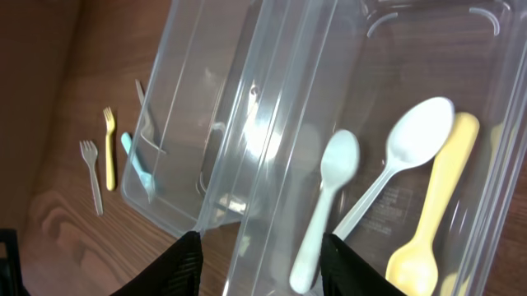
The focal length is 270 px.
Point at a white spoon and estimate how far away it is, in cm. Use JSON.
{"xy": [339, 164], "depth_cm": 25.1}
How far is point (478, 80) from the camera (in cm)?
20.7
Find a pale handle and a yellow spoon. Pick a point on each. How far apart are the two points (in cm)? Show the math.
Pale handle: at (453, 155), depth ~ 19.9 cm
Yellow spoon: at (412, 266), depth ~ 19.9 cm
Difference across the image ~ 8.9 cm
Depth difference = 19.9 - 19.9 = 0.0 cm
Straight-line distance = sqrt(difference across the image**2 + depth difference**2) = sqrt(8.9**2 + 0.0**2) = 8.9 cm
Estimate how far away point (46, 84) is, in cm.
67.4
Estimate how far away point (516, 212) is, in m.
0.184
